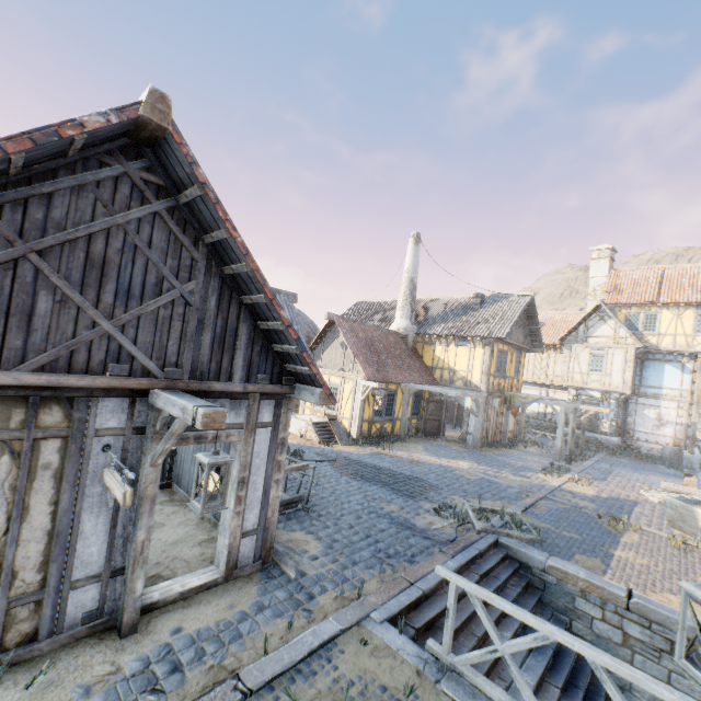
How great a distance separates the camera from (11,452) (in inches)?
142

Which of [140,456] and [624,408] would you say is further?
[624,408]

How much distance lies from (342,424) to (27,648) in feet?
43.1

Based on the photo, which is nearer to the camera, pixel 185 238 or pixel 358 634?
pixel 185 238

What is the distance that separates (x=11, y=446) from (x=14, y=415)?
1.04 feet

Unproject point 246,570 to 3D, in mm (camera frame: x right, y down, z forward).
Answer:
(-1676, 3556, 5676)

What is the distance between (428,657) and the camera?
14.8 feet

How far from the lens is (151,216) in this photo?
13.5 feet

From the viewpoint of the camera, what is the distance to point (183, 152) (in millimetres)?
3705

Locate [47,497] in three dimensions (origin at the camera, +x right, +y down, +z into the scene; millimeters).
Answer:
(-3313, 1611, 3834)

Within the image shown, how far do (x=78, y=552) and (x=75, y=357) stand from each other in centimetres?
231

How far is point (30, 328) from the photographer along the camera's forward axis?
11.3 ft

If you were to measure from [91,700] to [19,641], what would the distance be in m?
1.09

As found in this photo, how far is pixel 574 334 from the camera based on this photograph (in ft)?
83.7

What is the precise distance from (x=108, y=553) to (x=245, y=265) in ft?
12.8

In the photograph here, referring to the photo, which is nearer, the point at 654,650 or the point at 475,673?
the point at 475,673

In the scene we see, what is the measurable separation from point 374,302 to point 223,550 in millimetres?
23950

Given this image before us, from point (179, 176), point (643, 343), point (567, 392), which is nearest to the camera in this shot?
point (179, 176)

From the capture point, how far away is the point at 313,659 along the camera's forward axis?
13.9ft

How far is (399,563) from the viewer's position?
660cm

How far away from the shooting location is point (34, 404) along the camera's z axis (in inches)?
145

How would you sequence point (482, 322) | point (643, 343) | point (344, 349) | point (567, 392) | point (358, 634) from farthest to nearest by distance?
point (567, 392) → point (643, 343) → point (482, 322) → point (344, 349) → point (358, 634)

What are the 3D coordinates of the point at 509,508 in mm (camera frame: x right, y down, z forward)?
(4579, 4547, 10070)
